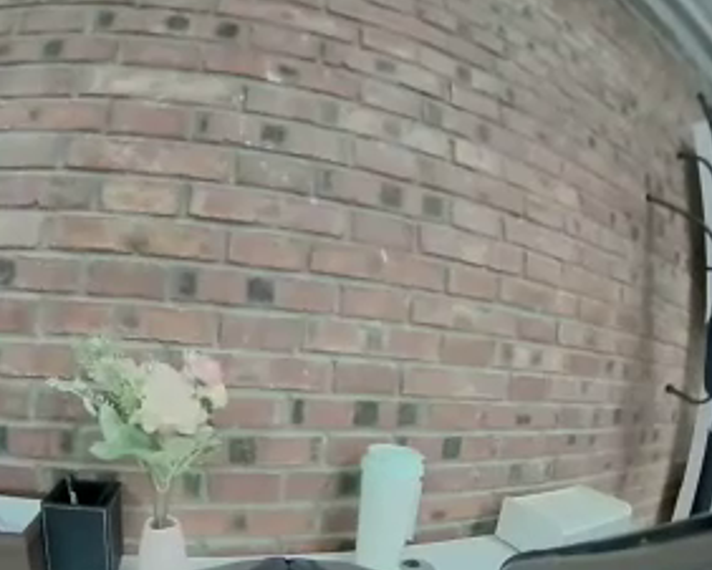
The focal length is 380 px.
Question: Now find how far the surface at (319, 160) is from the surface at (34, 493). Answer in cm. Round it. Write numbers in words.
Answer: sixty-five centimetres

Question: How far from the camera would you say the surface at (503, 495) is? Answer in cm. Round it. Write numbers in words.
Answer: sixty-eight centimetres

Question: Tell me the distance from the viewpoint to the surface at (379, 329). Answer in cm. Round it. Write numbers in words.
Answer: sixty centimetres

